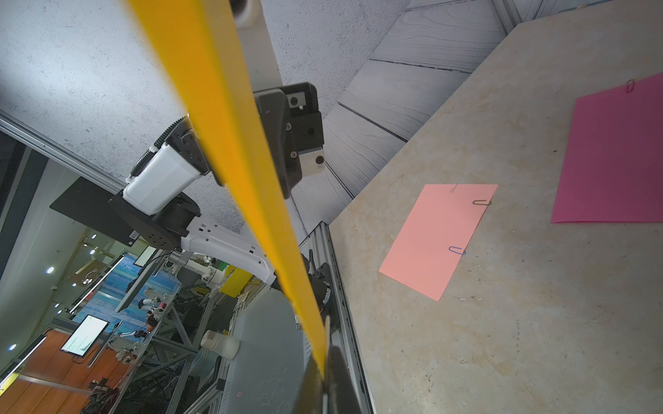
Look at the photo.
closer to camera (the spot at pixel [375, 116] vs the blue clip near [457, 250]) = blue clip near [457, 250]
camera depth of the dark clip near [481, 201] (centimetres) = 37.9
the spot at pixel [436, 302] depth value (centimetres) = 34.8
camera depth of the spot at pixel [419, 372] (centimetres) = 31.6
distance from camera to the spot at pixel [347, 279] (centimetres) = 53.2
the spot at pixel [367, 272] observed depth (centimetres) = 49.4
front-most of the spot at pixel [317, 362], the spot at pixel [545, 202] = spot at pixel [317, 362]
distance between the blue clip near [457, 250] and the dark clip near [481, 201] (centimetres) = 8.8
